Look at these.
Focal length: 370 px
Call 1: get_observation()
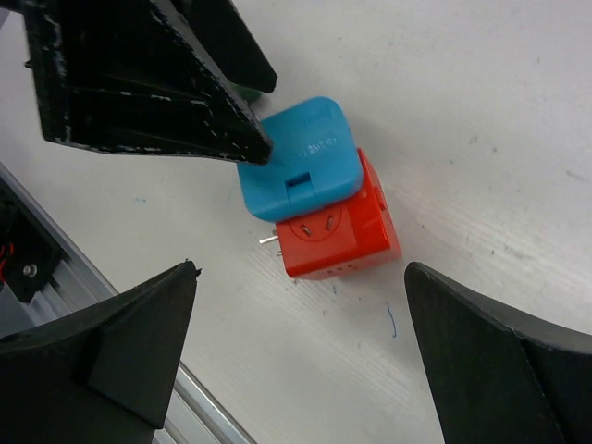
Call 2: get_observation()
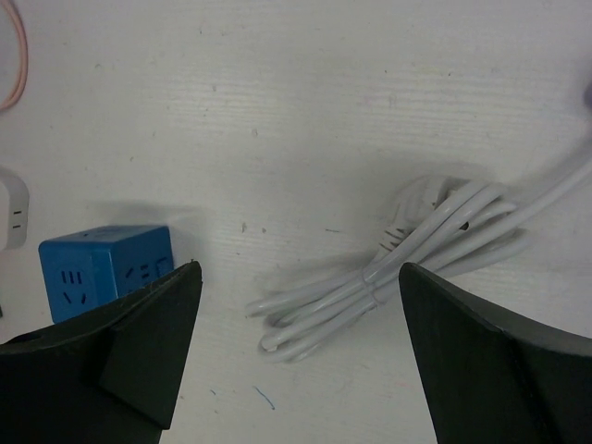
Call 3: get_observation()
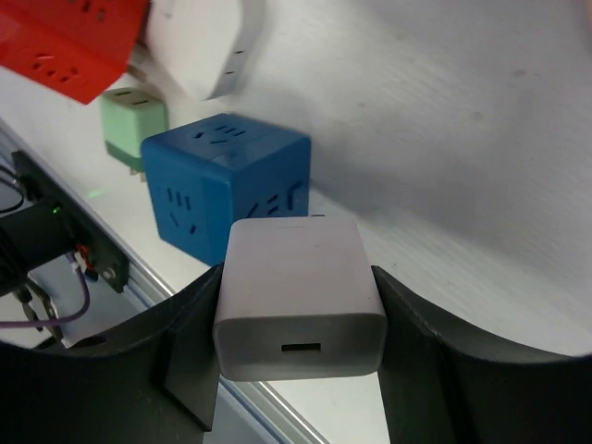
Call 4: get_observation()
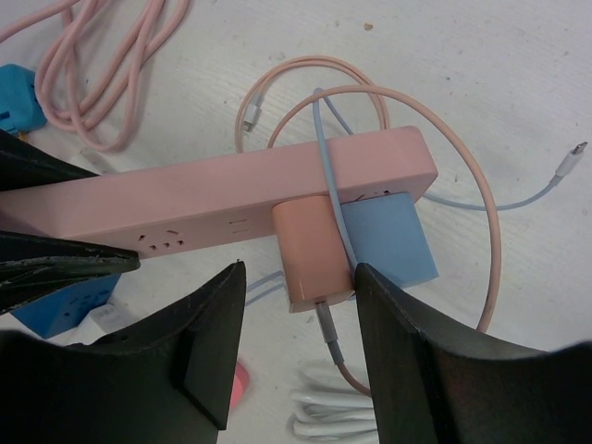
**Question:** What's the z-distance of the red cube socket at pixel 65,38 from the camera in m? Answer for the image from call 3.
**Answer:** 0.165m.

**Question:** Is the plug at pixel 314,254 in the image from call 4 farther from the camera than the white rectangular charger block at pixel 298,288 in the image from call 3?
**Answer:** Yep.

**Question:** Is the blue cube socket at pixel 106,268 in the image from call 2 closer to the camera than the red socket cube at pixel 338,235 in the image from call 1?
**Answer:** Nope.

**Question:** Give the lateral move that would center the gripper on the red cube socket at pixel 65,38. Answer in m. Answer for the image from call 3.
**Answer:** Left 0.108m.

